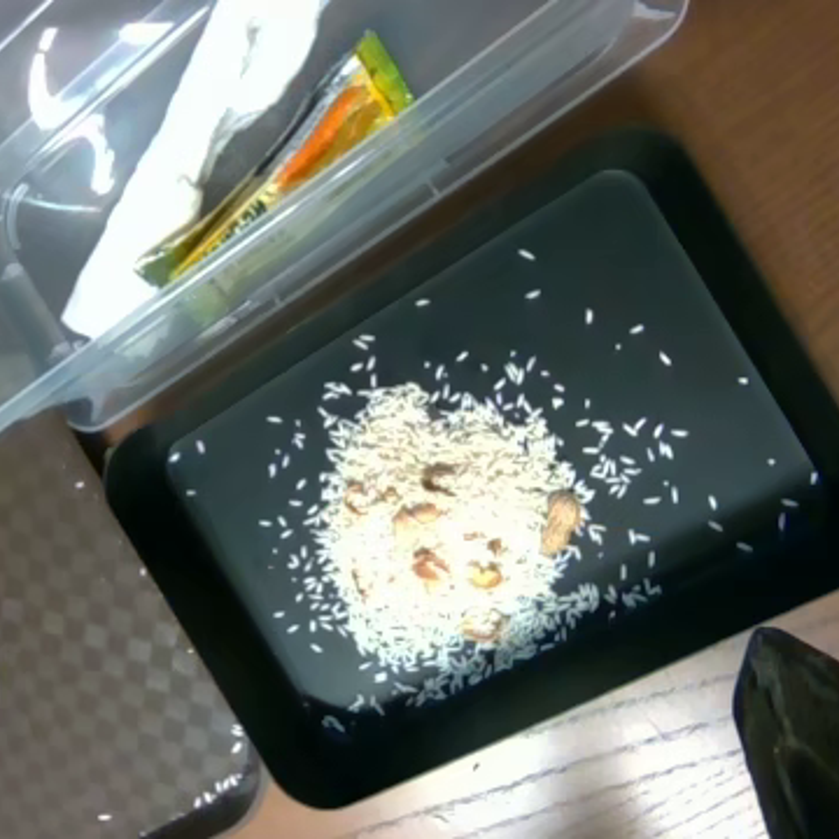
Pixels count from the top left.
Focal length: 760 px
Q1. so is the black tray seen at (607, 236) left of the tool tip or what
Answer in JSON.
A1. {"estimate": false}

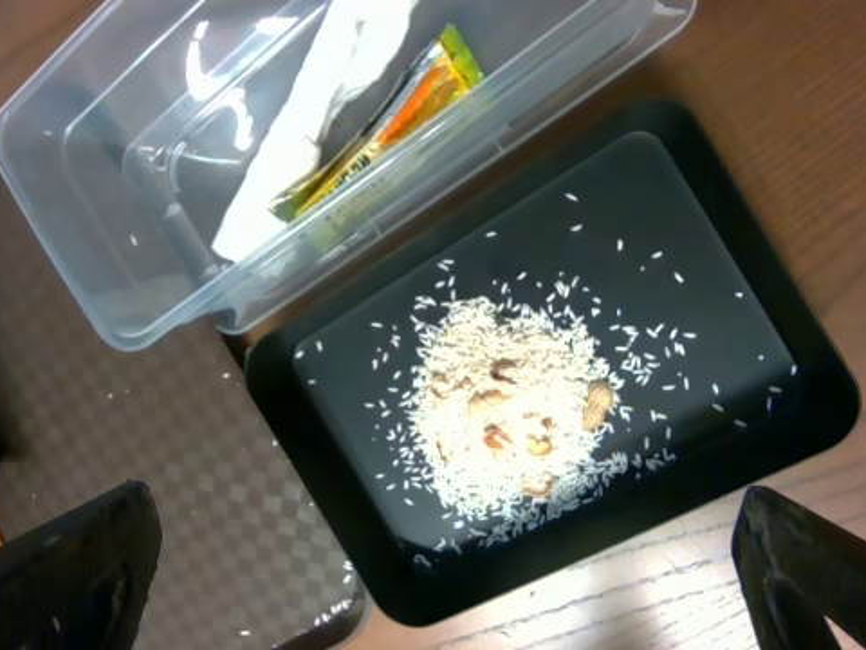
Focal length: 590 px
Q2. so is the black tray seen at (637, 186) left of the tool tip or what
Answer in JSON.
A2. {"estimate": false}

